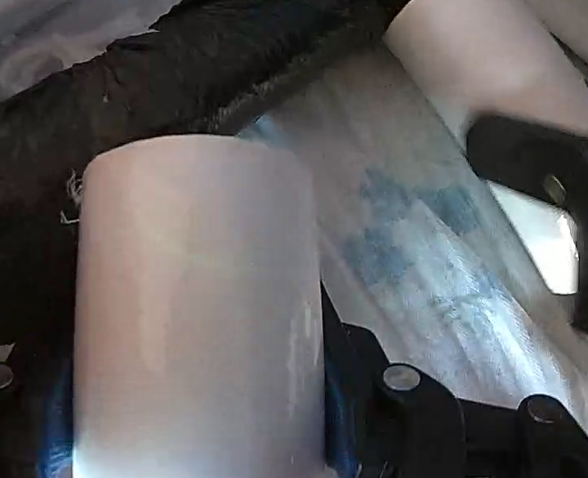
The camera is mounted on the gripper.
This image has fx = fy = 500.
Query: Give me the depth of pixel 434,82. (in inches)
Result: 5.7 in
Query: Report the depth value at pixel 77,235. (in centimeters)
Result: 10.6 cm
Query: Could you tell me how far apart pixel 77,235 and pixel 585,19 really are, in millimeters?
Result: 216 mm
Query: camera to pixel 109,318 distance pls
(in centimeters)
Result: 8.5 cm
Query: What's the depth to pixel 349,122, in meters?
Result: 0.152 m
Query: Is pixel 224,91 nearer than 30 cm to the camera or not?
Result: Yes
